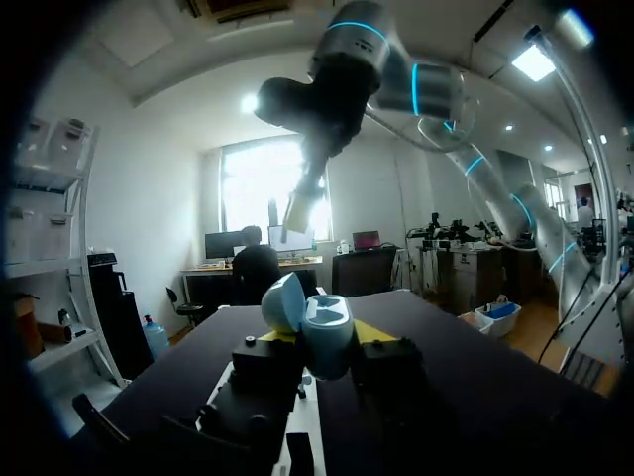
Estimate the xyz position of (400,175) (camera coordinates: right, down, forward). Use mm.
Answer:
(1084, -987, 2810)

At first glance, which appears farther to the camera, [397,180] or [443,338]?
[397,180]

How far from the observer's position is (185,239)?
2.246 metres

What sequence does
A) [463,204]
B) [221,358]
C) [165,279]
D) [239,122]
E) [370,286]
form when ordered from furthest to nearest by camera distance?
[463,204], [239,122], [165,279], [370,286], [221,358]

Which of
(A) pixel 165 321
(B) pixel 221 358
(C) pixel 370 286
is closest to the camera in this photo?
(B) pixel 221 358

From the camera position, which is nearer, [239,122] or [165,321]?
[165,321]

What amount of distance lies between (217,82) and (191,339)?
83.32 inches

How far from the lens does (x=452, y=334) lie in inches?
13.17

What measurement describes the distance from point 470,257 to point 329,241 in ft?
5.633

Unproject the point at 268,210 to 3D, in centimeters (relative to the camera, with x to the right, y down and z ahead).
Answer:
(-78.4, -43.2, 274.4)

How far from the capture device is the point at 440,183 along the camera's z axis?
249.8 cm

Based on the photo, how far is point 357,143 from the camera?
9.091 ft

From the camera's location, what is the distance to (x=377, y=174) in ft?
9.199

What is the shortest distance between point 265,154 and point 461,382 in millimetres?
3127

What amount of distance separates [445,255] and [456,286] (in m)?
0.340

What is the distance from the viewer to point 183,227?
7.281ft

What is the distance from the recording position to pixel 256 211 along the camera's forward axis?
2.760 metres

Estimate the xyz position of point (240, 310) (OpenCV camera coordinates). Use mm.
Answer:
(-290, 229, 632)

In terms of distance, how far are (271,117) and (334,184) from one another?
104.75 inches

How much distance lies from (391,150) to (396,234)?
1268 mm

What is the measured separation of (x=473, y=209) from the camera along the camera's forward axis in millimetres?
2469

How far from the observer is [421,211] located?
2.764 meters

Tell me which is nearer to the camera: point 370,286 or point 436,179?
point 370,286
